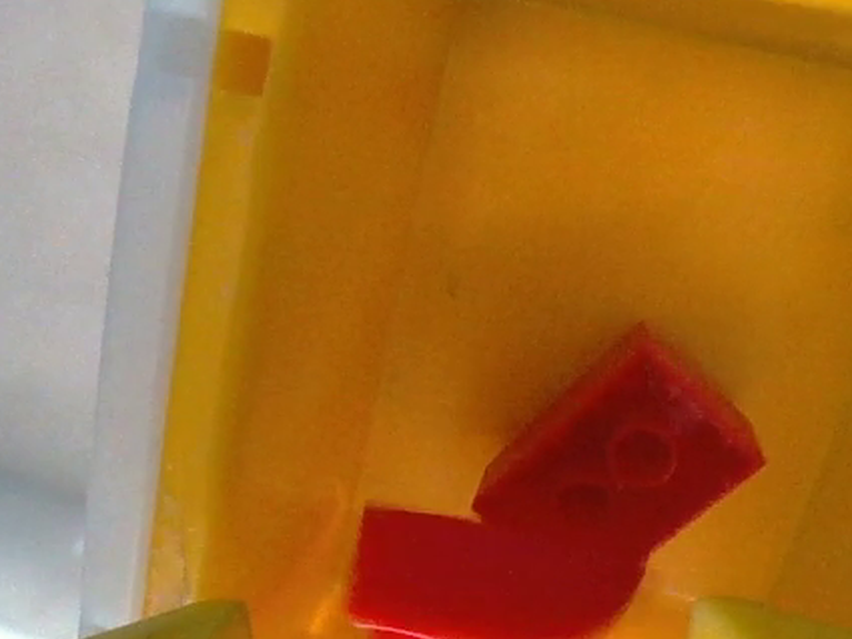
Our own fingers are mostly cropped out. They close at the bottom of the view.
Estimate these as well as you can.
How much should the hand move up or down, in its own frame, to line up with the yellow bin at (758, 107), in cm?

Up by 4.7 centimeters

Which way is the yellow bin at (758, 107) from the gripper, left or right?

Right

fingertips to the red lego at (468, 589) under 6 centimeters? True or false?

True

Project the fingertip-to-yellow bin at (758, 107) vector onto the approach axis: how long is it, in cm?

Approximately 8.9 centimeters

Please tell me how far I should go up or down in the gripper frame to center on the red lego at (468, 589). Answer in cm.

Down by 2.0 centimeters

